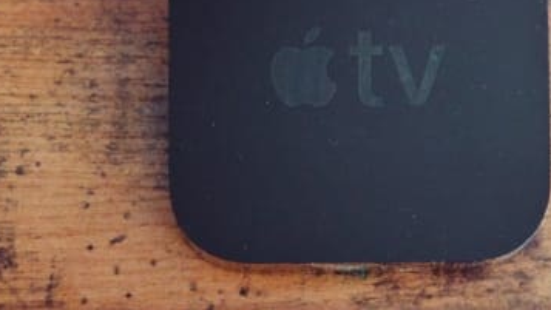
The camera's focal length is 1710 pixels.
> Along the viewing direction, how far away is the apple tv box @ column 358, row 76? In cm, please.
about 44.8 centimetres
